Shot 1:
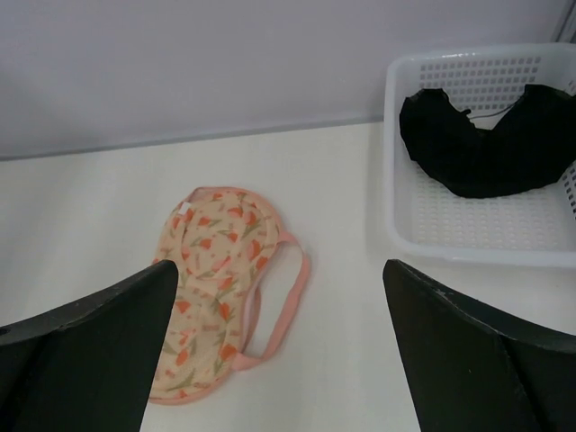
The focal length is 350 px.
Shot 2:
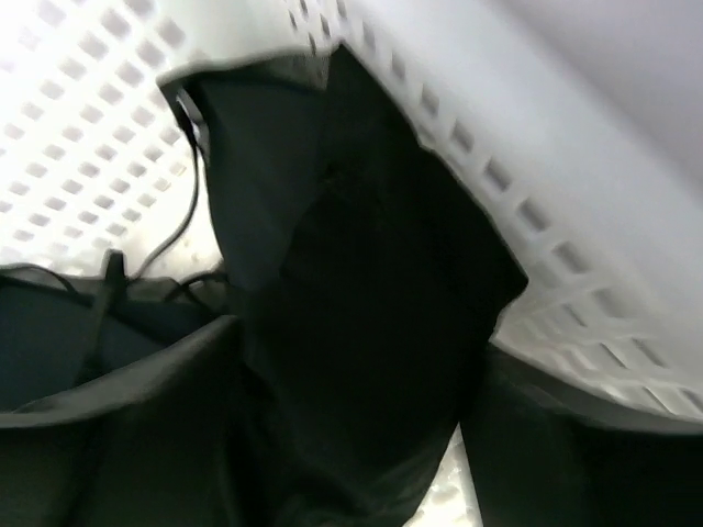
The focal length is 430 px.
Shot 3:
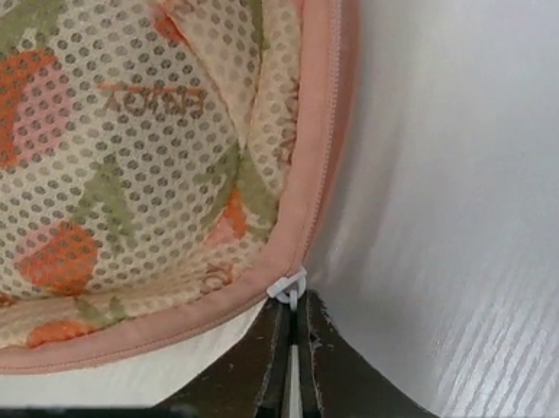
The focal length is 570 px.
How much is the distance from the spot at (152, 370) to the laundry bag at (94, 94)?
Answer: 8.1 centimeters
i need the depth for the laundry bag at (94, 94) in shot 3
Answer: 13.5 centimeters
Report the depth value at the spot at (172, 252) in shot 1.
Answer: 54.3 centimeters
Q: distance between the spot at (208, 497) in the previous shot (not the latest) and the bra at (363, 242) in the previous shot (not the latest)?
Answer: 8.2 centimeters
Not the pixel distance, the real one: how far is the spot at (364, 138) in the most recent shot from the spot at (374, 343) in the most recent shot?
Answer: 5.6 centimeters
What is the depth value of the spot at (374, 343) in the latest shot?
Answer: 15.0 centimeters
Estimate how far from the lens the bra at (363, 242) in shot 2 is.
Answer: 10.5 centimeters
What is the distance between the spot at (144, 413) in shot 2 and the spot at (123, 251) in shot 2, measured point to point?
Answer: 14.0 centimeters
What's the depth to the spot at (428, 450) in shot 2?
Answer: 10.8 centimeters
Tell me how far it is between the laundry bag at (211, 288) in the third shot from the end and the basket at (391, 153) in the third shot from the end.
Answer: 30.2 centimeters
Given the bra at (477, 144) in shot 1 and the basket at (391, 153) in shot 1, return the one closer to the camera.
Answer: The basket
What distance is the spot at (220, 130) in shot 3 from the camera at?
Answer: 13.7 centimeters
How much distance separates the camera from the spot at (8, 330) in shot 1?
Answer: 7.5 centimeters
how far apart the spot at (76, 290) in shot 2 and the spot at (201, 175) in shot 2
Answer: 7.2 centimeters
